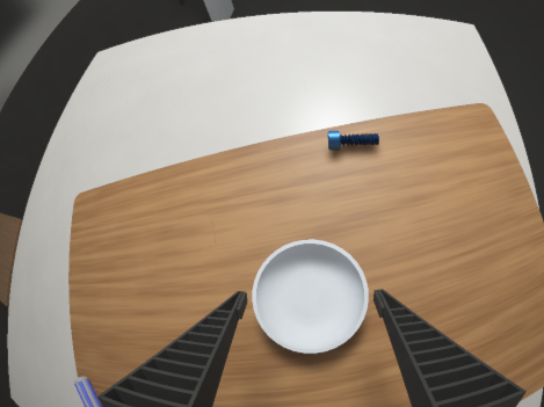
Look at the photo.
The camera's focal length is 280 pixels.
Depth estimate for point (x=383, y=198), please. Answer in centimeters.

23.3

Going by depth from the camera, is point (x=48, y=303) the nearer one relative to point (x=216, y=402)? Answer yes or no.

no

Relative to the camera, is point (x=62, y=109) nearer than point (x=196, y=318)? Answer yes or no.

no

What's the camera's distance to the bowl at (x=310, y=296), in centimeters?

21.6

